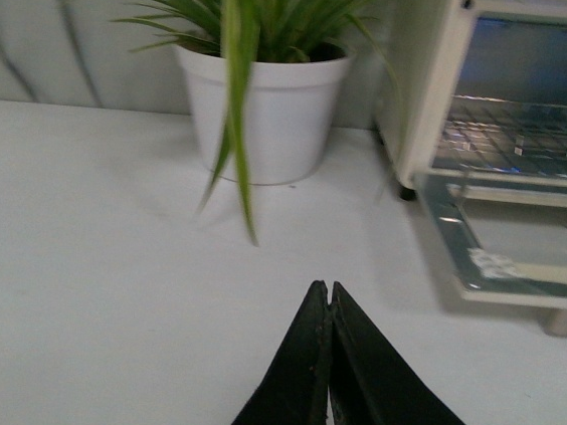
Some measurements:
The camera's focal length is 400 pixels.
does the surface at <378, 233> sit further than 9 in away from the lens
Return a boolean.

true

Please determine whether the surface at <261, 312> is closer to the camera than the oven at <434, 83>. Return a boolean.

true

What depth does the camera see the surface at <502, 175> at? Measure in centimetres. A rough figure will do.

38

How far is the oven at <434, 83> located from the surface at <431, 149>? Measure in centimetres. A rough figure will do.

6

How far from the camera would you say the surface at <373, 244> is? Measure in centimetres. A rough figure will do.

36

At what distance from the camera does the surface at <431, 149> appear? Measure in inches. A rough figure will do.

14

